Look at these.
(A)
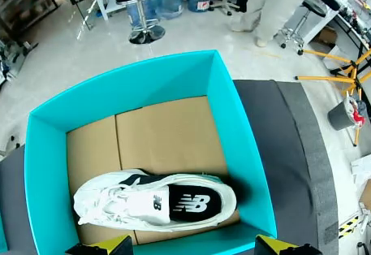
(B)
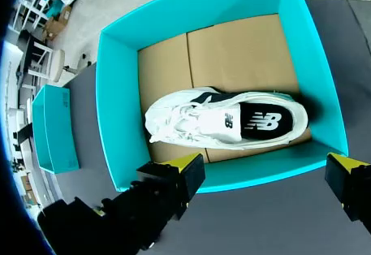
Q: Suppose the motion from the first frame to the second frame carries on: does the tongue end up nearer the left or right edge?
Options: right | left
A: right
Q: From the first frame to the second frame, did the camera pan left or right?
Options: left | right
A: left
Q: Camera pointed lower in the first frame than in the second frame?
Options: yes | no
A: no
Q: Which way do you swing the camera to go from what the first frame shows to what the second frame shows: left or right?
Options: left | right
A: left
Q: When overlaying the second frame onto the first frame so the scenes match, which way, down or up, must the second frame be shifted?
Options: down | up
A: down
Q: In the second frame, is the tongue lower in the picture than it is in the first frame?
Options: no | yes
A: no
